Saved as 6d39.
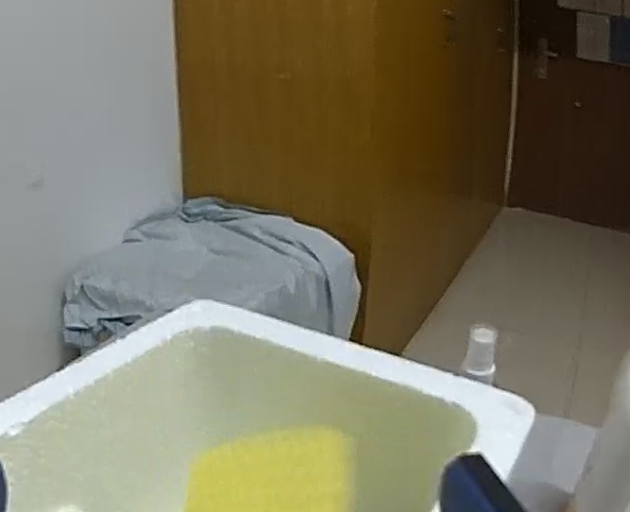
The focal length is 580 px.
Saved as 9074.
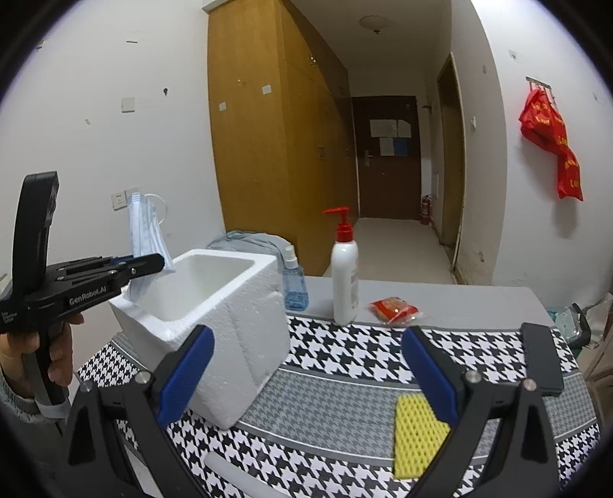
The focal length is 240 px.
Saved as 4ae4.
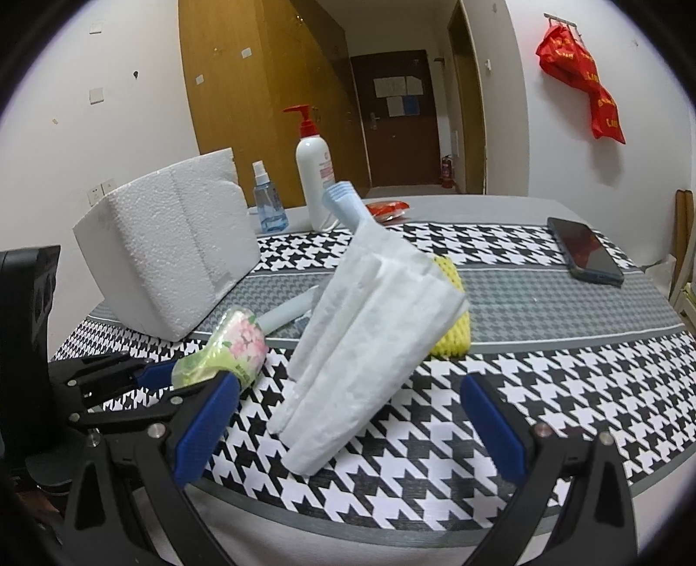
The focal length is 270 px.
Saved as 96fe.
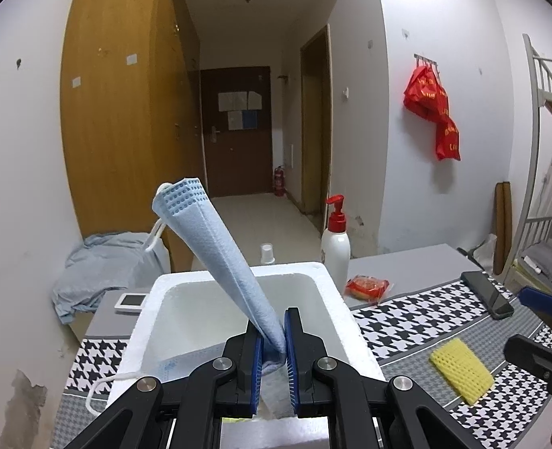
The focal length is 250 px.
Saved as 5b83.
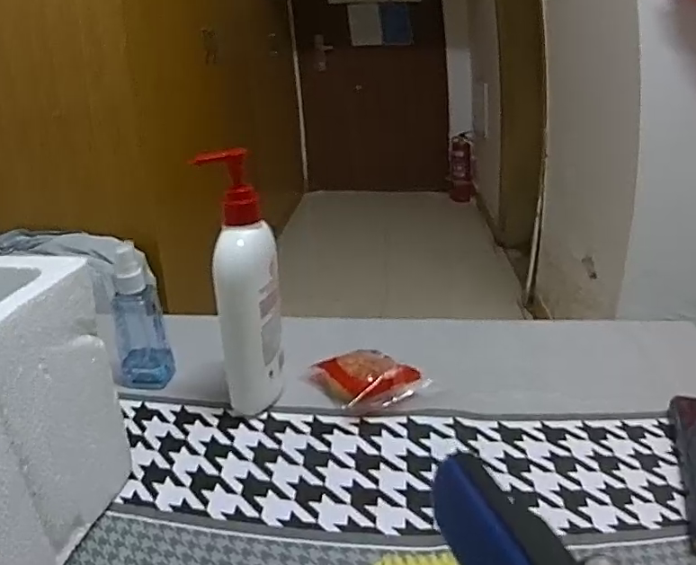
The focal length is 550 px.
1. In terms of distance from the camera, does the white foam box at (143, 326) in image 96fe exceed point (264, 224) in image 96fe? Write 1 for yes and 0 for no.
0
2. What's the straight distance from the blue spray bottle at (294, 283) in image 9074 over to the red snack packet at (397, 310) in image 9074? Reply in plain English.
About 19 centimeters apart.
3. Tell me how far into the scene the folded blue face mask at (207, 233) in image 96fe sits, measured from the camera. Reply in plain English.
Looks like 9 centimeters.
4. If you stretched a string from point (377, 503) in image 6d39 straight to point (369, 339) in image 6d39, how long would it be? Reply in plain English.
Looks like 139 centimeters.
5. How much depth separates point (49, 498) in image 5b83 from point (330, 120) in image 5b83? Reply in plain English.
Close to 353 centimeters.
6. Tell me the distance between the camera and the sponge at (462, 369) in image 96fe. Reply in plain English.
About 23 centimeters.
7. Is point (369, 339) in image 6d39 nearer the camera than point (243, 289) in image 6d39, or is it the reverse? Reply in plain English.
Should be point (243, 289) in image 6d39.
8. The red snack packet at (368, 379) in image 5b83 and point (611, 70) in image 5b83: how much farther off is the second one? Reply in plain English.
My estimate is 85 centimeters.
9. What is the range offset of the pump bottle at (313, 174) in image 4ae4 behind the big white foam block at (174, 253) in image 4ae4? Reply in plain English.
The pump bottle at (313, 174) in image 4ae4 sits 13 centimeters further back.
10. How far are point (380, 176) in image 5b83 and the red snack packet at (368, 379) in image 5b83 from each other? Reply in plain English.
I get 359 centimeters.
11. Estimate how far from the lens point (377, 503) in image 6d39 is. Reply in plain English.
Close to 24 centimeters.
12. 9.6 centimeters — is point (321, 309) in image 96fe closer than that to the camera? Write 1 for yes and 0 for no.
0
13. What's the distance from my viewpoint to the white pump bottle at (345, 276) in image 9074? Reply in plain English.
That's 36 centimeters.
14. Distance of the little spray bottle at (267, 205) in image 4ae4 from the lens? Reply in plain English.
Depth: 42 centimeters.
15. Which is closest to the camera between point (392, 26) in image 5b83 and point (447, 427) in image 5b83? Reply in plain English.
Point (447, 427) in image 5b83 is closest.
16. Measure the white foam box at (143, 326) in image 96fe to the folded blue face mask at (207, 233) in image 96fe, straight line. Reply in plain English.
~13 centimeters
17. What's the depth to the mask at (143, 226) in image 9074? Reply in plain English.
It's roughly 20 centimeters from the lens.
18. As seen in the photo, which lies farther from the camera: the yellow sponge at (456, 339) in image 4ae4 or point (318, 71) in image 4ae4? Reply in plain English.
The more distant is point (318, 71) in image 4ae4.
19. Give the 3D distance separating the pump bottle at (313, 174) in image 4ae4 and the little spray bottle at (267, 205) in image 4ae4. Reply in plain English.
12 centimeters or so.
